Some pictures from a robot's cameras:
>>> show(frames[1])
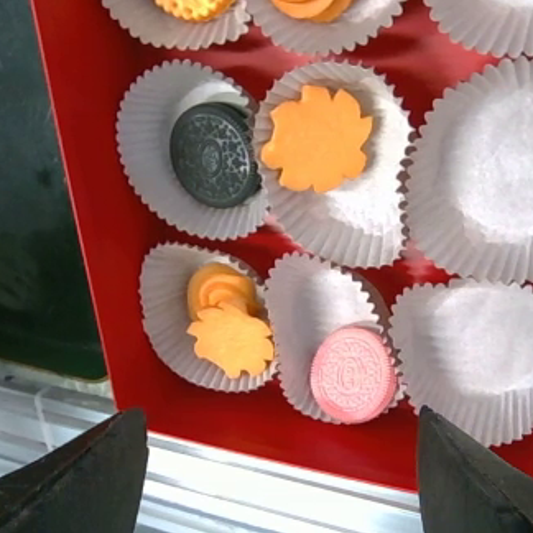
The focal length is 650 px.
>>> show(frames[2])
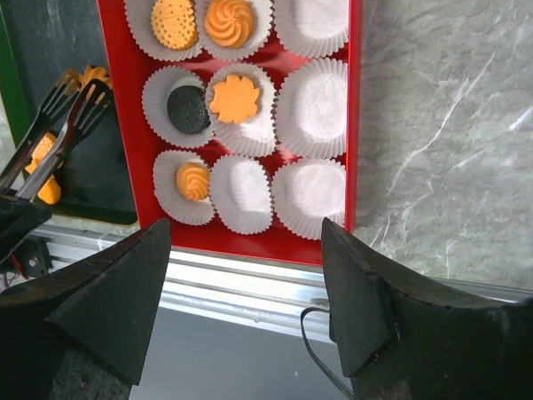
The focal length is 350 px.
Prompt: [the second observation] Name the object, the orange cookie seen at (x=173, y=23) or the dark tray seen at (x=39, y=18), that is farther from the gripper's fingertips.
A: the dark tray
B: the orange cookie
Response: A: the dark tray

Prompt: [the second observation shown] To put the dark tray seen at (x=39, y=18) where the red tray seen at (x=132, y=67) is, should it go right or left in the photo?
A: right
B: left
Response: A: right

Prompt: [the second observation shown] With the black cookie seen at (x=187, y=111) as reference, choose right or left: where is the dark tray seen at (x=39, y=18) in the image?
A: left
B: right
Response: A: left

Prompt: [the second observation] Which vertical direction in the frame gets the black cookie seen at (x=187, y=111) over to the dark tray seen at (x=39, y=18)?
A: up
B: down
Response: A: up

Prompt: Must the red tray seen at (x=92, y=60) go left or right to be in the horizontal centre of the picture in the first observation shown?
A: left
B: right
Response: B: right

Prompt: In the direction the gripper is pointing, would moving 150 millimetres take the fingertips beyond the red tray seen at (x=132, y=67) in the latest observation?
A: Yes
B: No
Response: B: No

